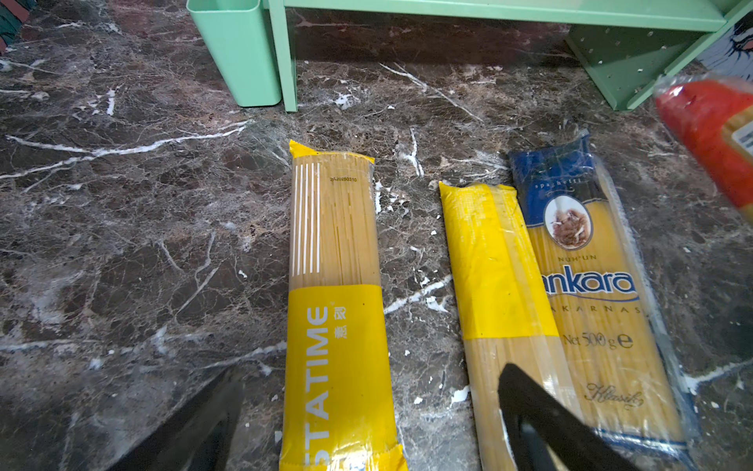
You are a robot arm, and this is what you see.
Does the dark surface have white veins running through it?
Yes, it does.
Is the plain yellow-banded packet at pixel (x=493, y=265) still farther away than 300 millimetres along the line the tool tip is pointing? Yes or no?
No.
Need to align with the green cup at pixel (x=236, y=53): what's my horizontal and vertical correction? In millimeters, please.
left: 125, up: 114
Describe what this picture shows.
Packets of long, thin pasta or noodles lie on a dark marbled surface with white veins, with a light green container and shelf behind them and part of a red packet at the right edge.
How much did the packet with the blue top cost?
I can't tell its price from the photo.
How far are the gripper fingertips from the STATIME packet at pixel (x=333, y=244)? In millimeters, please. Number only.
147
